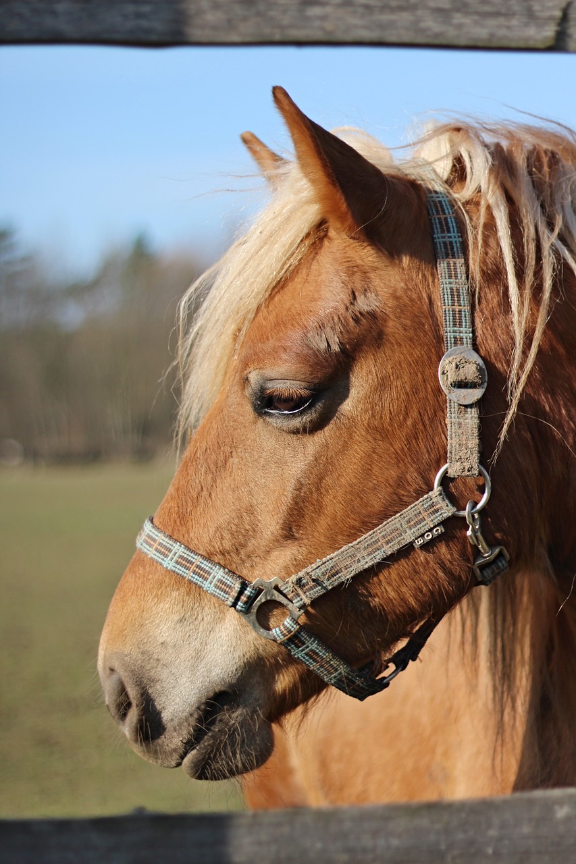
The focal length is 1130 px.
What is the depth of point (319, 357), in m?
0.967
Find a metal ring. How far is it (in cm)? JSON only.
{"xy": [482, 499], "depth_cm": 97.3}
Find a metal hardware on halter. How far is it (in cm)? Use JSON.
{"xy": [487, 553], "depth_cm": 98.1}
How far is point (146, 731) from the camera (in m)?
0.994
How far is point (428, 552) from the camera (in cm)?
97.7
